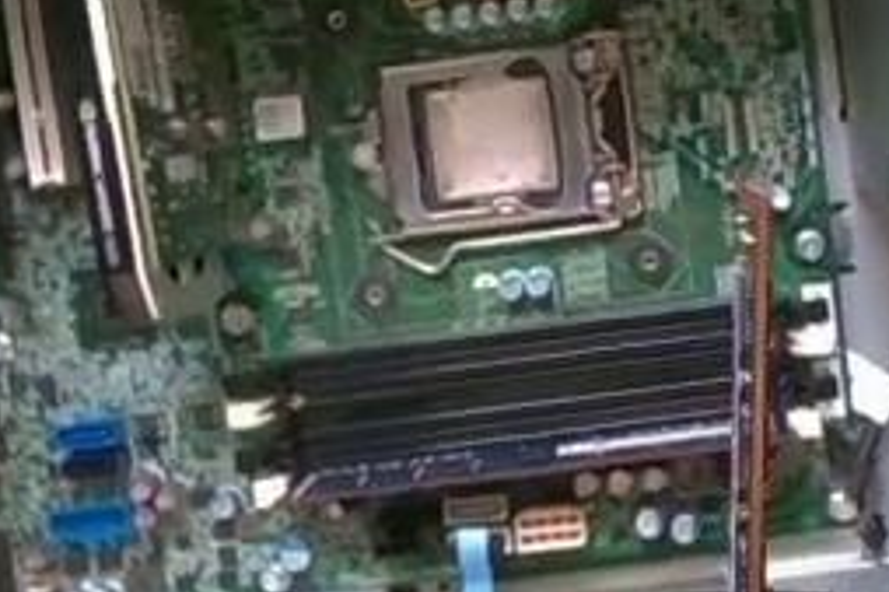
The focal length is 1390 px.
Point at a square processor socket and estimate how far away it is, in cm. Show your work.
Position in the image: (512, 138)
Edge pixels: (387, 148), (631, 125)
Size in pixels = √((631 − 387)² + (148 − 125)²) = 245 px
Actual size ≈ 6.6 cm
Depth = focal length × actual size / size in pixels = 1390 × 6.6 / 245 = 37.4 cm
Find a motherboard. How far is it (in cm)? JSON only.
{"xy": [358, 82], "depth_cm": 37.6}
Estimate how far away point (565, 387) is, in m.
0.374
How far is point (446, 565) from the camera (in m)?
0.384
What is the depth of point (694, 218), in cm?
37.7
